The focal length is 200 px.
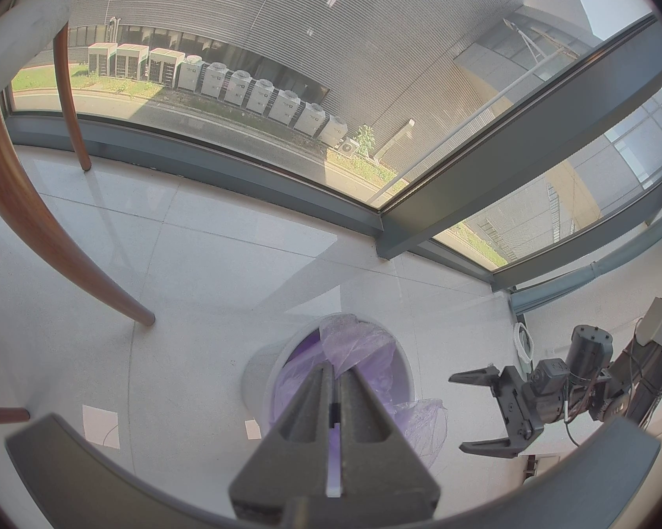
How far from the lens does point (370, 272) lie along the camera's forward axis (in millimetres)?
659

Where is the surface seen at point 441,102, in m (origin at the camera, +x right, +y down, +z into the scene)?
(0.272, -0.394, 0.376)

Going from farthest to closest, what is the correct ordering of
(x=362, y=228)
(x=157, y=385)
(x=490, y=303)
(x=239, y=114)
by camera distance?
(x=490, y=303), (x=362, y=228), (x=239, y=114), (x=157, y=385)

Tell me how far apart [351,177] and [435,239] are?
1.907 ft

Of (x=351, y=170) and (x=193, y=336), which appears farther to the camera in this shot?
(x=351, y=170)

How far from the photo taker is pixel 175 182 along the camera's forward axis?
0.39m

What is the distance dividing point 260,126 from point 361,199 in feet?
1.28

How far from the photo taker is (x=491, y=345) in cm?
109.6

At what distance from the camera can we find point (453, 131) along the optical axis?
1.440ft

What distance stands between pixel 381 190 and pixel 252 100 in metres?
0.46

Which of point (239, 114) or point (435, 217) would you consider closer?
point (239, 114)

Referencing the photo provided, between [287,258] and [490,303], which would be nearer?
[287,258]

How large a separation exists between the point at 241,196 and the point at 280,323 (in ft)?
1.10

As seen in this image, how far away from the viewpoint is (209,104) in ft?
1.16

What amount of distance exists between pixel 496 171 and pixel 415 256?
519 millimetres

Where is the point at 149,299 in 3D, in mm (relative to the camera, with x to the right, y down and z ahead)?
(-336, 67, 297)

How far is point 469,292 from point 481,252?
0.26 metres

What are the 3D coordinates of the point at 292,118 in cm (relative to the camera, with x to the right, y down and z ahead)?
(-9.2, -35.5, 42.3)

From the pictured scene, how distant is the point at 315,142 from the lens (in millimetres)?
489

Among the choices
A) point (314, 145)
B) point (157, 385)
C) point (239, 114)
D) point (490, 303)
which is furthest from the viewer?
point (490, 303)

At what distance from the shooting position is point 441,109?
0.39 metres

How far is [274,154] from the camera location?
0.51 m

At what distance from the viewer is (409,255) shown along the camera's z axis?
0.84m
